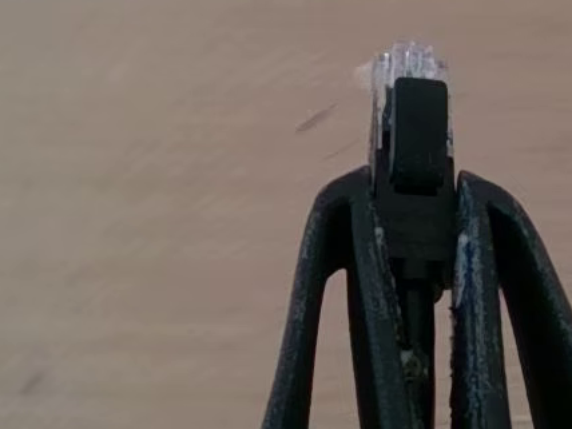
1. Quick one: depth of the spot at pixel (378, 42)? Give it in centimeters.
I'd say 23.5 cm.
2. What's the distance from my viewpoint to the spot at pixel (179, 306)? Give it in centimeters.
21.4 cm, roughly.
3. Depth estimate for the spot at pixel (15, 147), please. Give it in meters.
The spot at pixel (15, 147) sits about 0.228 m away.
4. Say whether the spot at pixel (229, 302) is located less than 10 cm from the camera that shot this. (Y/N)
N
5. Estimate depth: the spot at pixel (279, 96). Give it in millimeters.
Maybe 231 mm.
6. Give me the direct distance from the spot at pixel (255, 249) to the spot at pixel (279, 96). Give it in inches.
I get 1.7 in.
